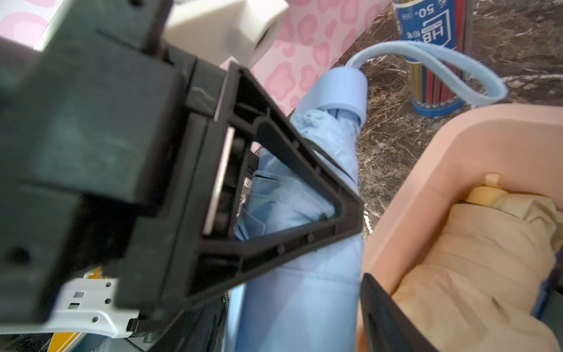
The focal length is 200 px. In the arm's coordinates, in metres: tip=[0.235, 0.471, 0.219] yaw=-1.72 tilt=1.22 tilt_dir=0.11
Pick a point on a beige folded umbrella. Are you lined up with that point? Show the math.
Beige folded umbrella: pixel (473, 259)
Where the gripper would land if it went straight down: (388, 323)
Gap right in the image ~ 0.087 m
Gap up in the image ~ 0.026 m
Image right, in the arm's axes = (cos(yaw), sin(yaw)) = (cos(-1.72), sin(-1.72)) = (-0.149, -0.989)
Image up, in the arm's axes = (-sin(yaw), cos(yaw)) = (0.989, -0.149)
Move = gap right * image right + gap up * image up = 0.087 * (-0.149, -0.989) + 0.026 * (0.989, -0.149) = (0.013, -0.090) m
New position = tip + move = (0.235, 0.471) + (0.013, -0.090) = (0.248, 0.381) m
Distance to move = sqrt(0.013**2 + (-0.090)**2) = 0.091 m
Lined up (within 0.02 m)? 0.091 >= 0.02, so no
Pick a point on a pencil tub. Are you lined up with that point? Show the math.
Pencil tub: pixel (433, 91)
Where the gripper would land if it went straight down: (388, 323)
Gap right in the image ~ 0.144 m
Gap up in the image ~ 0.232 m
Image right, in the arm's axes = (cos(yaw), sin(yaw)) = (cos(-1.72), sin(-1.72)) = (-0.149, -0.989)
Image up, in the arm's axes = (-sin(yaw), cos(yaw)) = (0.989, -0.149)
Move = gap right * image right + gap up * image up = 0.144 * (-0.149, -0.989) + 0.232 * (0.989, -0.149) = (0.208, -0.177) m
New position = tip + move = (0.235, 0.471) + (0.208, -0.177) = (0.443, 0.294) m
Distance to move = sqrt(0.208**2 + (-0.177)**2) = 0.273 m
Lined up (within 0.02 m)? 0.273 >= 0.02, so no
